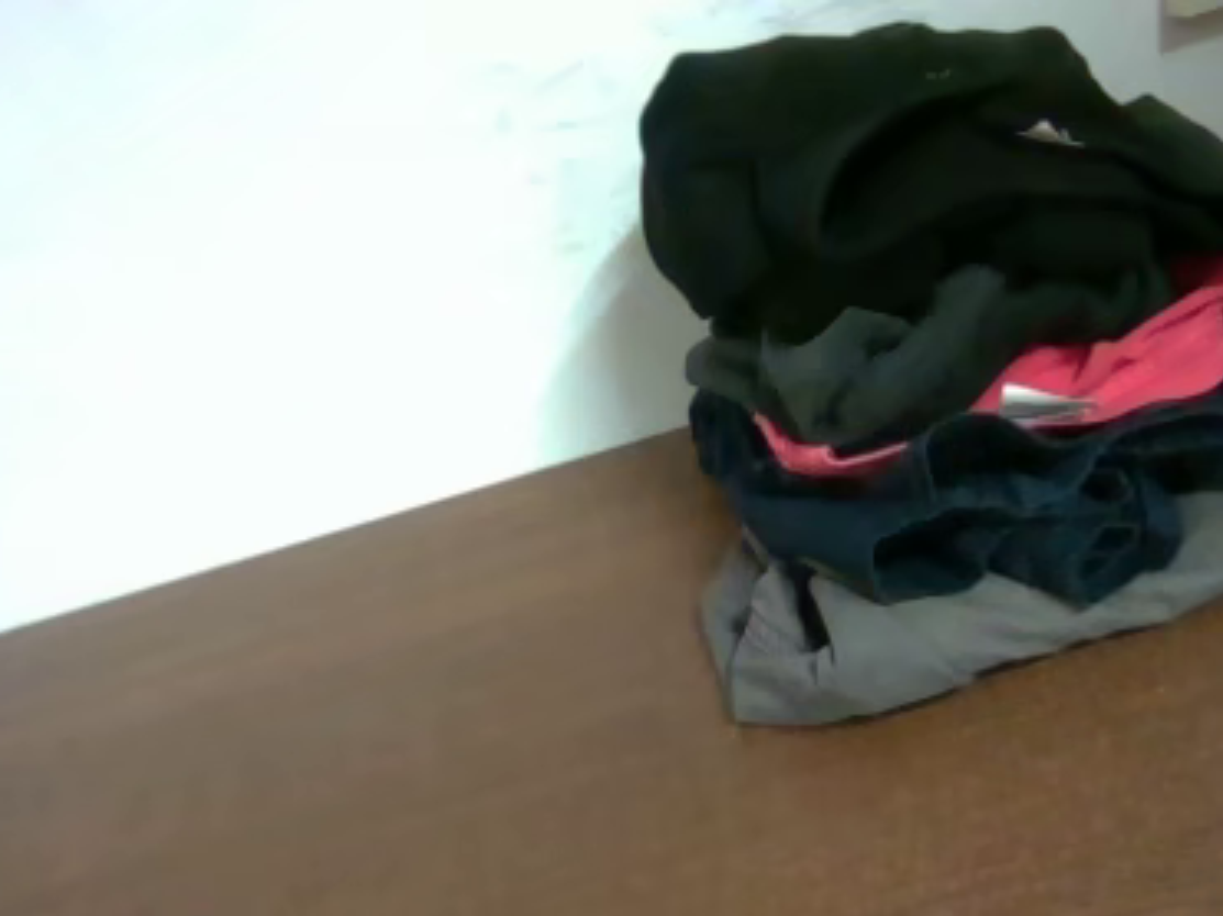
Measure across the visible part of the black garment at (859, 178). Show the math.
Real span ≈ 22.4 cm
Endpoints: (644, 213), (1200, 125)
Apparent span = √((1200 − 644)² + (213 − 125)²) = 563 px
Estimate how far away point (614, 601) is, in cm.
48.2
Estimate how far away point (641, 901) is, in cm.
33.1
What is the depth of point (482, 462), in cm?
62.0
